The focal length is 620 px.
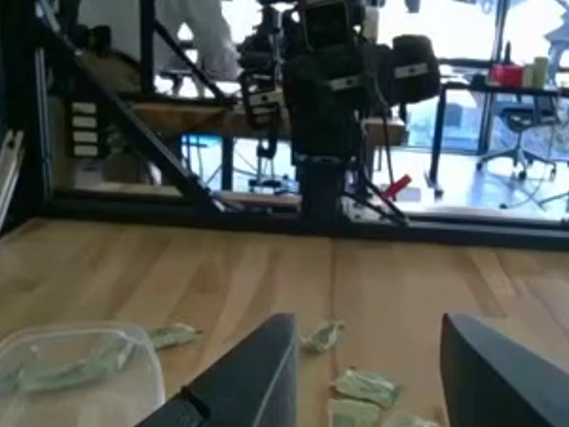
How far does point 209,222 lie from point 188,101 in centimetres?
99.9

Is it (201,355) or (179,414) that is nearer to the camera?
(179,414)

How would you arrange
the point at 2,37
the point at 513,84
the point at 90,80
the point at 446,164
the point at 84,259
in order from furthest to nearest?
the point at 446,164 > the point at 513,84 > the point at 90,80 > the point at 2,37 > the point at 84,259

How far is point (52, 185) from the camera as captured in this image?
78.4 cm

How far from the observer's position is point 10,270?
63.0cm

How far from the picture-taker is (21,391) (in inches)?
16.54

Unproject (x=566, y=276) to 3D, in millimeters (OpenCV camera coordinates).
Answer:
(317, 70, 673)

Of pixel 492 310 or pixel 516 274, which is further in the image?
pixel 516 274

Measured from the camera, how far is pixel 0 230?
28.93 inches

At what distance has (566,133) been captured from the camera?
3985 millimetres

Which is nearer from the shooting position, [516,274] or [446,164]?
[516,274]

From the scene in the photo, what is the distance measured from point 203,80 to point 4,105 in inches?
41.04

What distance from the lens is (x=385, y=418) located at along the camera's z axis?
410 millimetres

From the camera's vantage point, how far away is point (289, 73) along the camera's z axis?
587mm

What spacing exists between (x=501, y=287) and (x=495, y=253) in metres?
0.115

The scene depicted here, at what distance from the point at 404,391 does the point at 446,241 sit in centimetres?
35.3

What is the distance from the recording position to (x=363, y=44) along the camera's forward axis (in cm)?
58.1

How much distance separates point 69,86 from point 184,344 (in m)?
0.403

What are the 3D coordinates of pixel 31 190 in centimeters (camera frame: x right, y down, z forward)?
(-30.0, -2.6, 75.8)

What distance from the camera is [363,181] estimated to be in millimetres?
762

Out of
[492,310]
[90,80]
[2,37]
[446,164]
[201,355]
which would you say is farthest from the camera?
[446,164]

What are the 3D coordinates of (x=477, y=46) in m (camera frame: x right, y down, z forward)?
(1.327, -1.144, 4.221)

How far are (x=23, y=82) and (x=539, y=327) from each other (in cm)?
60.9
